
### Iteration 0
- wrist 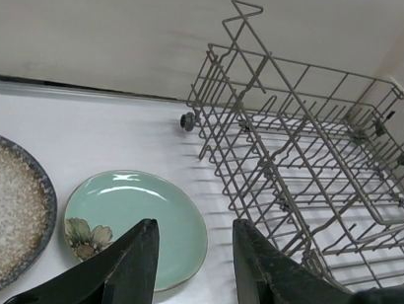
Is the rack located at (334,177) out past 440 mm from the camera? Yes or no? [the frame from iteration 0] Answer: yes

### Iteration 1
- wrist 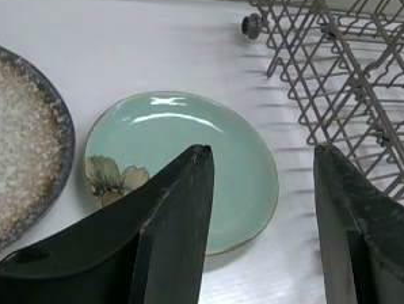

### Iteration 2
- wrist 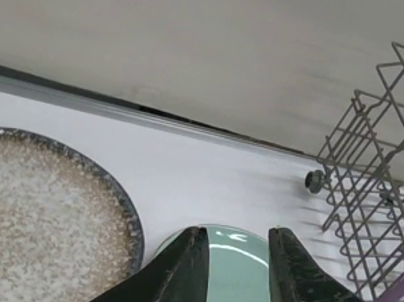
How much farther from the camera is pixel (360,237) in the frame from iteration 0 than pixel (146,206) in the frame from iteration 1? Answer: 549 mm
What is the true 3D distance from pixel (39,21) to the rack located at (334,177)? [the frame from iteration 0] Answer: 581 mm
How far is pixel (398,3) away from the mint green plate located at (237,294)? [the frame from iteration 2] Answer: 446 mm
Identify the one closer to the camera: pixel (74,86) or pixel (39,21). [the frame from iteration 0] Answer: pixel (39,21)
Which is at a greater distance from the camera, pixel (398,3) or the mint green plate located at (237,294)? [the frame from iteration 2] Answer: pixel (398,3)
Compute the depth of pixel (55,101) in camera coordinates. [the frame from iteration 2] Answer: 724 mm
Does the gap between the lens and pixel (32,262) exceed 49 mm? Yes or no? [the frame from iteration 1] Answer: yes
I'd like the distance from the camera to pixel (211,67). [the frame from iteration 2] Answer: 753 mm
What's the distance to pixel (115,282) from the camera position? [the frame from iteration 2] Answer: 532 mm
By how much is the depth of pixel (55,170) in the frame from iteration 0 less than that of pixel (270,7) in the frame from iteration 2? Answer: 146 mm
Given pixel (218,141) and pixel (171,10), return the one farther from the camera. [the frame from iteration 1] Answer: pixel (171,10)
